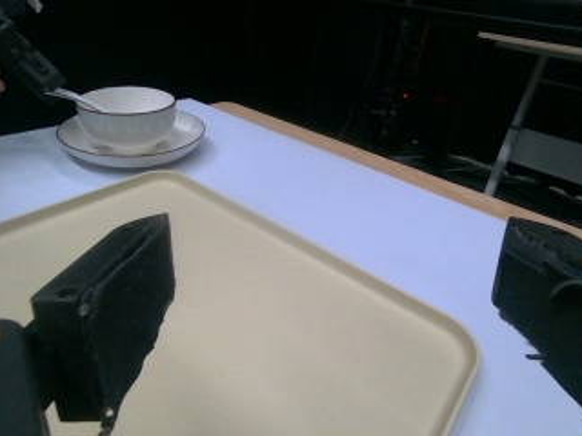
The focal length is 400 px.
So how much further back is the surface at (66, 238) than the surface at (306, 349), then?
3.1 in.

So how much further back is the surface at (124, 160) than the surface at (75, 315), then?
15.4 in.

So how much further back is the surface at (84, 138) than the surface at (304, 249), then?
5.4 in.

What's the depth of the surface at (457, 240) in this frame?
16.2 in.

